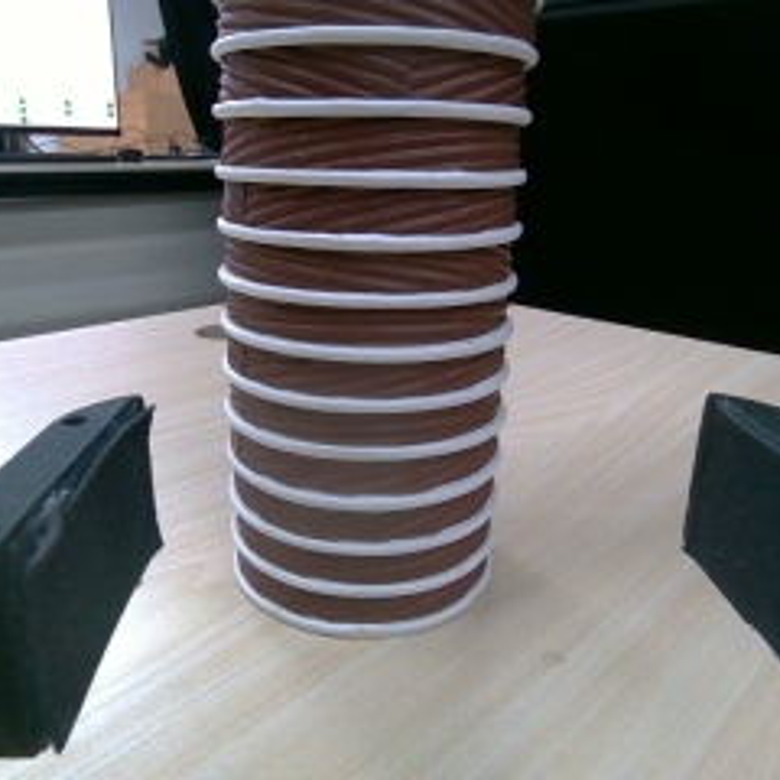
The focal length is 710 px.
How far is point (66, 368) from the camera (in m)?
0.45
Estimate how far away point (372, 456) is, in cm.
18.6
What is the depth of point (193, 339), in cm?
52.2
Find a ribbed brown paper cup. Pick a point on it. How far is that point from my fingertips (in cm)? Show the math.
Where the fingertips would meet: pixel (411, 437), depth ≈ 11.4 cm
Ribbed brown paper cup: pixel (372, 115), depth ≈ 16.0 cm
Forward = object depth − fingertip depth = 16.0 − 11.4 = 4.6 cm
Right of the fingertips ≈ -0.5 cm
Down from the fingertips ≈ -7.0 cm
Distance = √(forward² + right² + down²) = √(4.6² + (-0.5)² + (-7.0)²) = 8.4 cm
